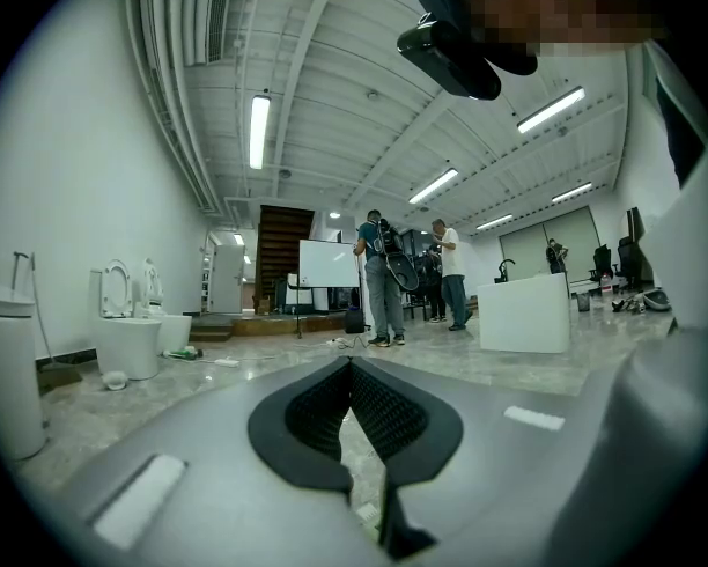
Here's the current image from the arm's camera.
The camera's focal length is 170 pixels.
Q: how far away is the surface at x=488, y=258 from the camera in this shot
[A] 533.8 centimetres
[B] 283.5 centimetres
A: [A]
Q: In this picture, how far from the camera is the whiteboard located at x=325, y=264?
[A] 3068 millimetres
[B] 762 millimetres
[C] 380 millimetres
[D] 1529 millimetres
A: [A]
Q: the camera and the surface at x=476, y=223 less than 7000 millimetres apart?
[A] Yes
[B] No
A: [A]
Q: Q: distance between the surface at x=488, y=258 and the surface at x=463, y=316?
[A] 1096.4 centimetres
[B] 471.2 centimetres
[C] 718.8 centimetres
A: [B]
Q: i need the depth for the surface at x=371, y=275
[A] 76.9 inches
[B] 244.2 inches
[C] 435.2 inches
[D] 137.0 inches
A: [A]
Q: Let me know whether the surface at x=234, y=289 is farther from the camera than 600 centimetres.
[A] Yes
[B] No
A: [B]
